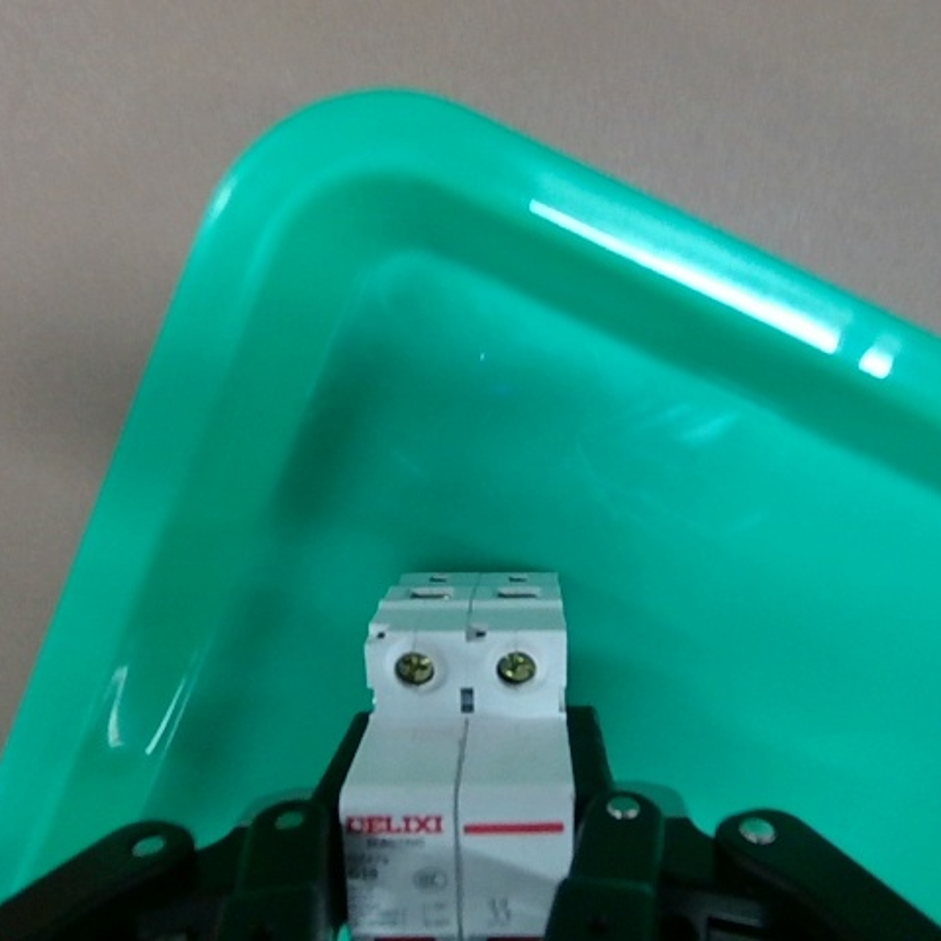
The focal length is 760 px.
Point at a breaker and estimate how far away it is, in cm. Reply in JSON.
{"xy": [461, 792], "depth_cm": 11.6}
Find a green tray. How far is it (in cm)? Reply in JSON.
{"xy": [847, 553], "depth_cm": 17.3}
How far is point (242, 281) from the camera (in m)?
0.142
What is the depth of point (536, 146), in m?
0.135
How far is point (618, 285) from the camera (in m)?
0.149
